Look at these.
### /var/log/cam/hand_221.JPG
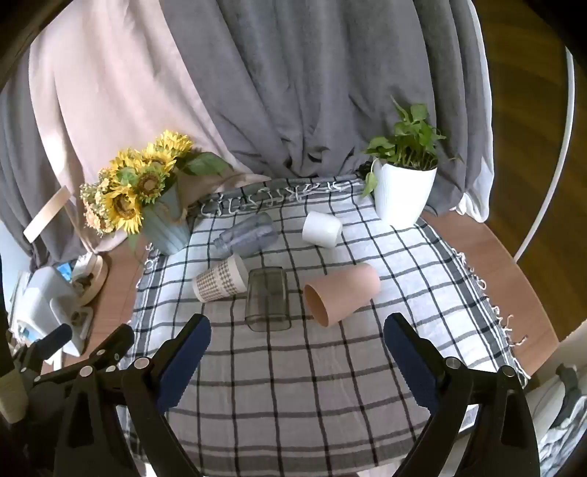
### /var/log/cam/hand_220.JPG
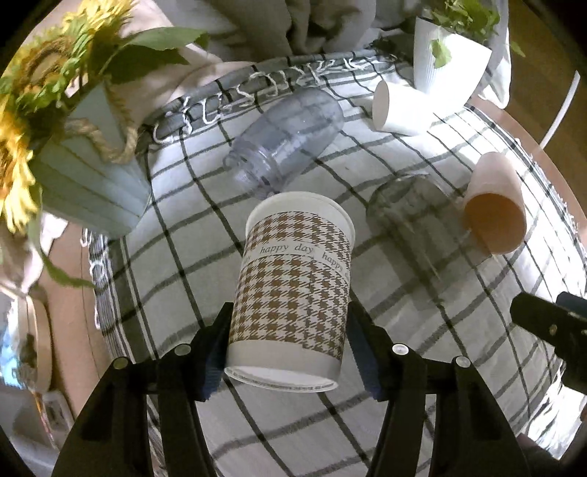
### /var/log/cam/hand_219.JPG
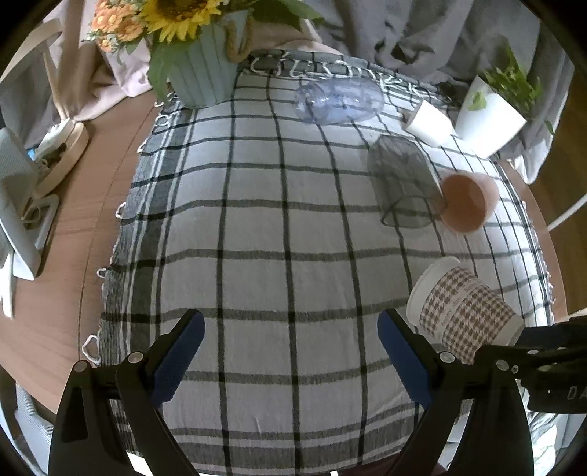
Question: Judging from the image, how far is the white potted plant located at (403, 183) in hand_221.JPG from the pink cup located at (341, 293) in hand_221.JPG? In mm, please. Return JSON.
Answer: {"result_mm": 251}

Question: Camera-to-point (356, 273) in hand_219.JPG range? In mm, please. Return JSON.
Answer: {"result_mm": 201}

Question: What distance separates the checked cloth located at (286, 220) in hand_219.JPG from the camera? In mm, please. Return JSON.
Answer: {"result_mm": 217}

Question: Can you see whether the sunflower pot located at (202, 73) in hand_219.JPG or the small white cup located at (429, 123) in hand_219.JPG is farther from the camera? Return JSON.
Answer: {"result": "small white cup"}

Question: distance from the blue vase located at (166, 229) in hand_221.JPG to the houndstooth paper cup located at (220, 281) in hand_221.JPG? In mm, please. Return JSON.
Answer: {"result_mm": 210}

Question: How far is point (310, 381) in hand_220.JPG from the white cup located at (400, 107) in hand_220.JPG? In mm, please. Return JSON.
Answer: {"result_mm": 268}

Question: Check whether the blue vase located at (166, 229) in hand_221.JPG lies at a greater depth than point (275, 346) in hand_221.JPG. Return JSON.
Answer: {"result": true}

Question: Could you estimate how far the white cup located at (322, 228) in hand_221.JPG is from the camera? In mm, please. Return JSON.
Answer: {"result_mm": 426}

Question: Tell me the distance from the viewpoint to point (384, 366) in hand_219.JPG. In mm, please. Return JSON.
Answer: {"result_mm": 168}

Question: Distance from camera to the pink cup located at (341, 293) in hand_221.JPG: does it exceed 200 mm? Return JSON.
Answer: {"result": true}

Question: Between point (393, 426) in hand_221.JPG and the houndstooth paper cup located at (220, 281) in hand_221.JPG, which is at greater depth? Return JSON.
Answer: {"result": "houndstooth paper cup located at (220, 281) in hand_221.JPG"}

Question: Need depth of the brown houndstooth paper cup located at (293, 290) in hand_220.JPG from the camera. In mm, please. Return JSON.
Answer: {"result_mm": 91}

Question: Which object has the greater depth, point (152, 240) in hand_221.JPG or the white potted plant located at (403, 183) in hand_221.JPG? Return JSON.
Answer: {"result": "point (152, 240) in hand_221.JPG"}

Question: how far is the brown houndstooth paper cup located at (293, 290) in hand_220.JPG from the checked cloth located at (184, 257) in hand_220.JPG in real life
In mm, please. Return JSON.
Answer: {"result_mm": 152}

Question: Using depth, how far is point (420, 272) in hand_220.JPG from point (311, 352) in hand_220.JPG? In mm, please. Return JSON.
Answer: {"result_mm": 140}

